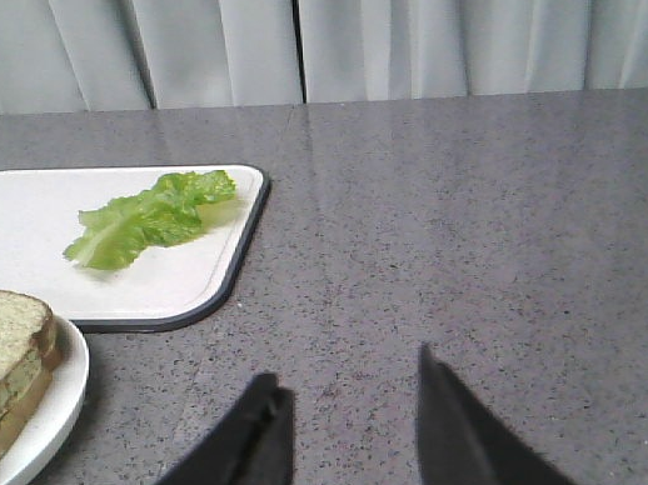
Out of the spot at (318, 40) and the spot at (364, 191), closest to the camera is the spot at (364, 191).
The spot at (260, 213) is at a depth of fifty-five centimetres.
Of the spot at (149, 124) and the spot at (531, 276), nearest the camera position is the spot at (531, 276).
The straight-line distance between the spot at (318, 40) and the spot at (149, 124) is twenty-three centimetres.
Along the camera's viewing axis, the spot at (98, 136) is seventy-three centimetres out.
The z-distance from the camera to the spot at (262, 16) is seventy-two centimetres.
